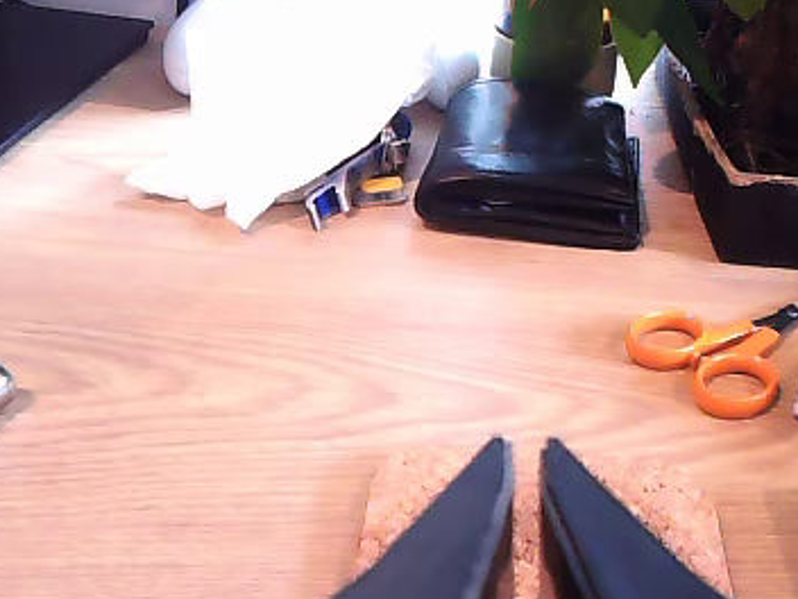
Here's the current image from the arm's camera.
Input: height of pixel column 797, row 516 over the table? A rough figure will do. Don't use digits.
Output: zero centimetres
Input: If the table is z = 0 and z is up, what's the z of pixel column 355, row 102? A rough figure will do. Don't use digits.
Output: four centimetres
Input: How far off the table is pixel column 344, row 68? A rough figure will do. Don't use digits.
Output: five centimetres
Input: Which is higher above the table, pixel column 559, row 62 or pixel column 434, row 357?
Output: pixel column 559, row 62
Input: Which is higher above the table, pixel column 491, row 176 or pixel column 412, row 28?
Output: pixel column 412, row 28
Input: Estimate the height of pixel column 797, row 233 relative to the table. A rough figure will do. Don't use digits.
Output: two centimetres
